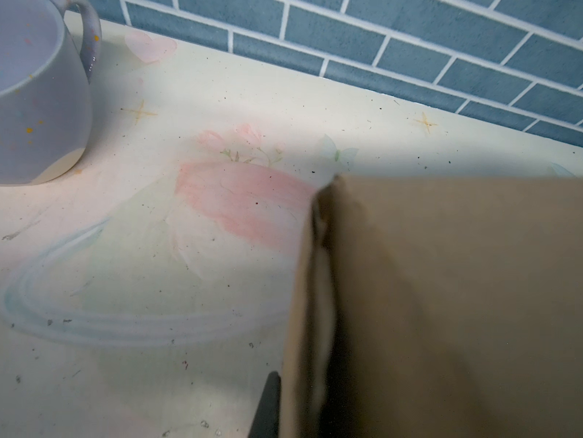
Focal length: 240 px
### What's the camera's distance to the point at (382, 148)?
The point at (382, 148) sits about 11.4 inches away.

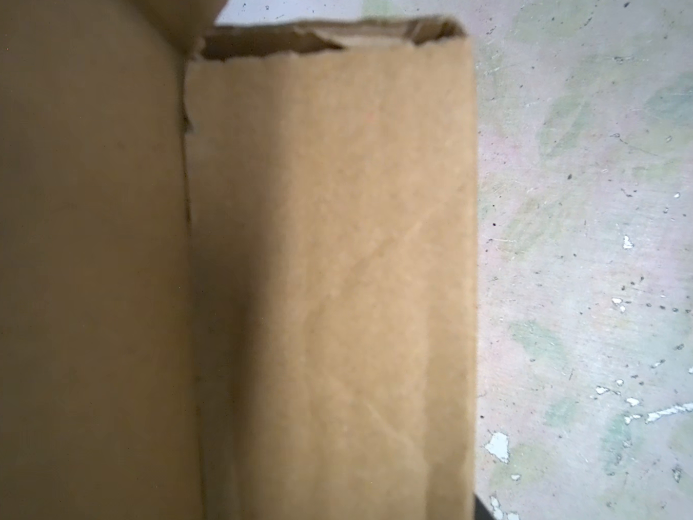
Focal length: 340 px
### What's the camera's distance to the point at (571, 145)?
The point at (571, 145) sits about 7.8 inches away.

